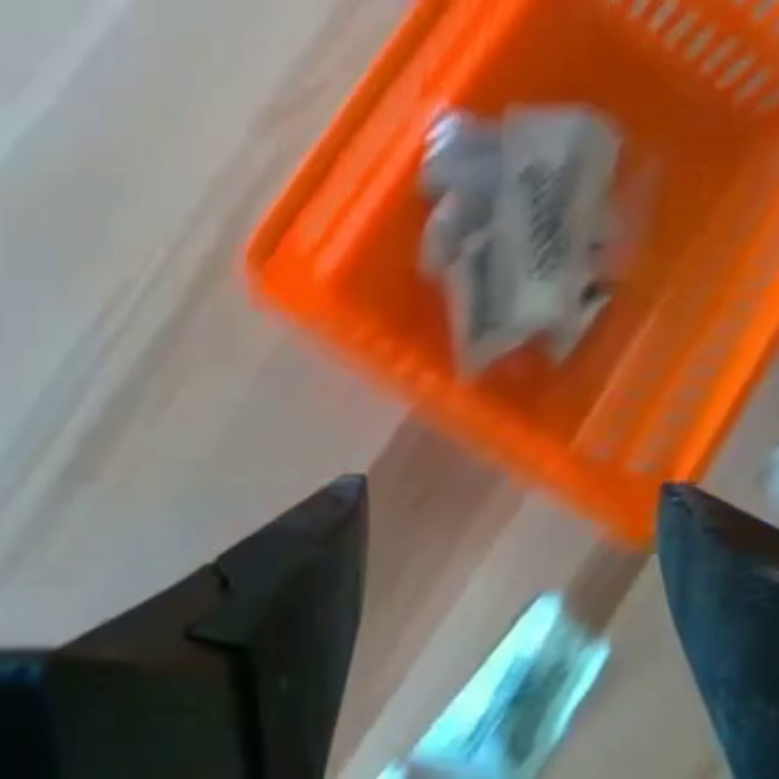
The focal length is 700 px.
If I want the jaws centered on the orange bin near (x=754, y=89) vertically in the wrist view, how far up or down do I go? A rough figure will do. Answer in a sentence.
Aligning the fingers with the orange bin, as seen in the wrist camera, takes a vertical move of 7 centimeters up.
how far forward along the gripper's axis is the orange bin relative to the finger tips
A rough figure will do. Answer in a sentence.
The remaining forward travel before the fingers are even with the orange bin is 14 centimeters.
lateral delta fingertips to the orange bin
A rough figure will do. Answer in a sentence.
The sideways correction needed to align the end effector with the orange bin is 8 centimeters right.
